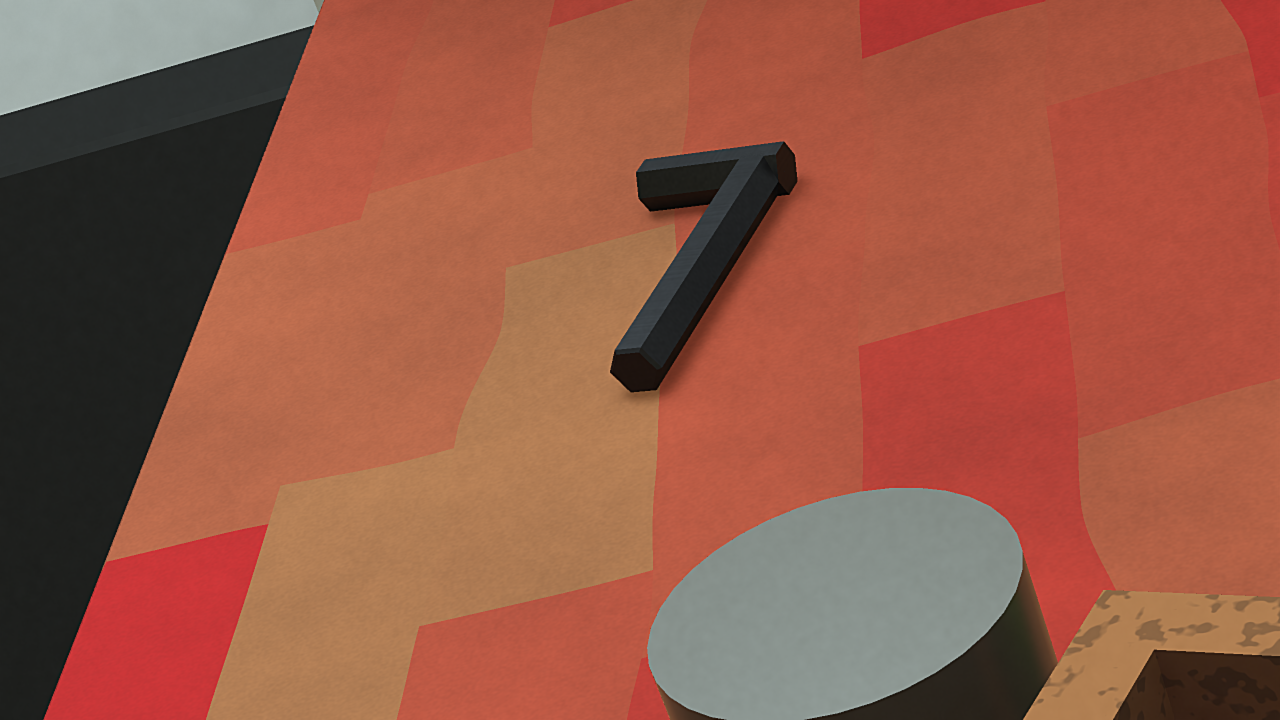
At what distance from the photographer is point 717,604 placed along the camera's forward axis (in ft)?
1.00

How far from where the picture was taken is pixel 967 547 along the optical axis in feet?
0.98

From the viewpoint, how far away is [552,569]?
18.31 inches

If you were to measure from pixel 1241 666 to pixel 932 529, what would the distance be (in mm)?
46

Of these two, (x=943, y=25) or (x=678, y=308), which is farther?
(x=943, y=25)

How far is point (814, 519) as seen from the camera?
31.3cm

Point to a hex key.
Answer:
(706, 250)

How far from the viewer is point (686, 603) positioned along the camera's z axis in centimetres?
30.7

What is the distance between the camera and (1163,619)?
0.27 metres

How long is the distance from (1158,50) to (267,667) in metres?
0.20

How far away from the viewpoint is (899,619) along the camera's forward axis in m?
0.29

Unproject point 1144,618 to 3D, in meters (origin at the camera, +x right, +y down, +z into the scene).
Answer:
(0.044, 0.023, 0.274)

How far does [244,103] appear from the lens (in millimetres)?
1504

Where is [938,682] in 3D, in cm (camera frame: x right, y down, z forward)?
(2.7, 2.9, 28.4)

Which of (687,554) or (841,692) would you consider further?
(687,554)

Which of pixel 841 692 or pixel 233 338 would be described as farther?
pixel 233 338

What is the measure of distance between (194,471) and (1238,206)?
7.12 inches

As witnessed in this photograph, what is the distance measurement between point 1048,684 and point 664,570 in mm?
188
